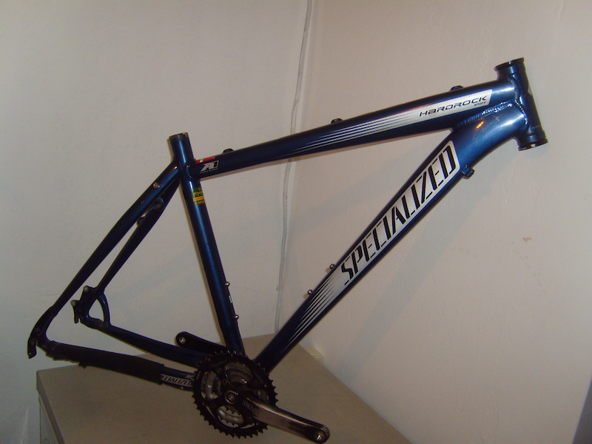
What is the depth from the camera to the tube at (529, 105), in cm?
90.5
